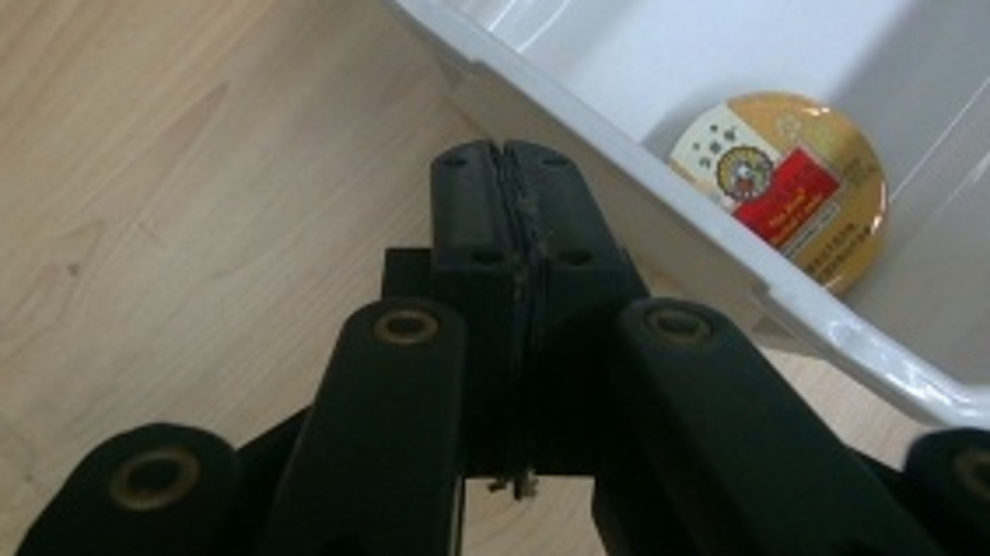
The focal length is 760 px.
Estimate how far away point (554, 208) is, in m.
0.101
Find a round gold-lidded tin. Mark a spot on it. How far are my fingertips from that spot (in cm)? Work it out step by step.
Where the fingertips would meet: at (491, 232), depth ~ 11.4 cm
Round gold-lidded tin: at (774, 155), depth ~ 24.0 cm
Forward = object depth - fingertip depth = 24.0 - 11.4 = 12.6 cm
Right of the fingertips ~ 10.1 cm
Down from the fingertips ~ -1.6 cm
Distance = sqrt(forward**2 + right**2 + down**2) = sqrt(12.6**2 + 10.1**2 + (-1.6)**2) = 16.2 cm
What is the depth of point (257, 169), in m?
0.291
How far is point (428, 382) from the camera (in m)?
0.068
